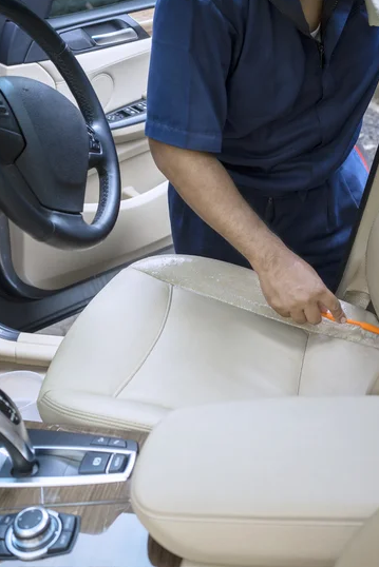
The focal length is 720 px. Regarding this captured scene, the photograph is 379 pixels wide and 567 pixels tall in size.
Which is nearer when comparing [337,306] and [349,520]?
[349,520]

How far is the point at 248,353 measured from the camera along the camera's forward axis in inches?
41.7

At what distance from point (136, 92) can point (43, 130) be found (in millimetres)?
890

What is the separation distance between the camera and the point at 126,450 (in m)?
0.84

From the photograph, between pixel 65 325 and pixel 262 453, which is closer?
pixel 262 453

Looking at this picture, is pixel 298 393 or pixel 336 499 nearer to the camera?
pixel 336 499

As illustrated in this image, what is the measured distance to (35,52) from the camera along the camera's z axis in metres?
1.61

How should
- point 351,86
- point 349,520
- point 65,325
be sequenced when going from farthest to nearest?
point 65,325
point 351,86
point 349,520

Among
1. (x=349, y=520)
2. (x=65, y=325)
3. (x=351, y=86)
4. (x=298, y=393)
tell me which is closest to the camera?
(x=349, y=520)

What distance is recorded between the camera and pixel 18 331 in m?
1.67

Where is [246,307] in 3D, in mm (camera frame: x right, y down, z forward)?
(90, 37, 1135)

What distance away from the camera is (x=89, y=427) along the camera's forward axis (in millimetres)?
898

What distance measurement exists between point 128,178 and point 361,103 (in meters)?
0.79

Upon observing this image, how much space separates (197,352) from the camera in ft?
3.41

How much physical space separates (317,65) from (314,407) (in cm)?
67

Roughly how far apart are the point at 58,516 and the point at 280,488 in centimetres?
26

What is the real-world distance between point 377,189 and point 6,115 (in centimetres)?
59

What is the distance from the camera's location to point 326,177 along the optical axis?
1309mm

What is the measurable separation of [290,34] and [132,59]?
31.2 inches

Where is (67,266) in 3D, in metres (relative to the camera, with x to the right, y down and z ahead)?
(-0.30, -0.04, 1.80)

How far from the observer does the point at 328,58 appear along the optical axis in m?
1.16

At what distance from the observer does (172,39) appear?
1.06m

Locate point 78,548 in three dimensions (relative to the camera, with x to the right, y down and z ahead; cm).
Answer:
(-11, 27, 72)
